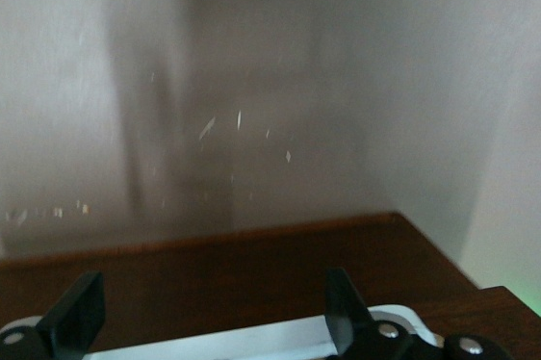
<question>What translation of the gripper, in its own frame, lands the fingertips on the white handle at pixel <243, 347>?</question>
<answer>right by 14 millimetres, then down by 43 millimetres, then forward by 20 millimetres</answer>
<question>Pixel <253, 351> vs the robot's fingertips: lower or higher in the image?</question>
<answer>lower</answer>
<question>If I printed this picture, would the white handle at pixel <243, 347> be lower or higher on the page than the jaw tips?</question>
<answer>lower</answer>
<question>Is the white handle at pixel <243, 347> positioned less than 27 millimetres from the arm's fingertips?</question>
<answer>no</answer>
